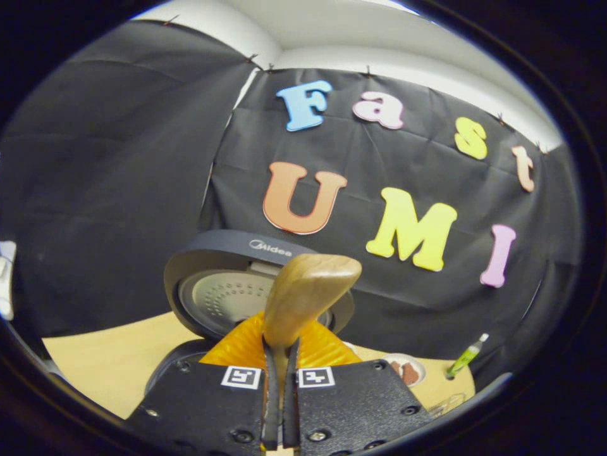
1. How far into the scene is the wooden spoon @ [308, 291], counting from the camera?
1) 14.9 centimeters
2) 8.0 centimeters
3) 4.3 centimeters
2
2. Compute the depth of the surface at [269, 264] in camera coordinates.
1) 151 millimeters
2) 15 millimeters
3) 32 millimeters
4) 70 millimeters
1
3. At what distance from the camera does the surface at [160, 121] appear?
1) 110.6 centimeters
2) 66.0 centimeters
2
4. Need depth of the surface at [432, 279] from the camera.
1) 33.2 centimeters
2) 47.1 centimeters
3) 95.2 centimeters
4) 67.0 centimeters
4
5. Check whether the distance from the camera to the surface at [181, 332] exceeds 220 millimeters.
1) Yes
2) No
1
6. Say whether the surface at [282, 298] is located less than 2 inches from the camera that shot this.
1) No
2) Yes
1
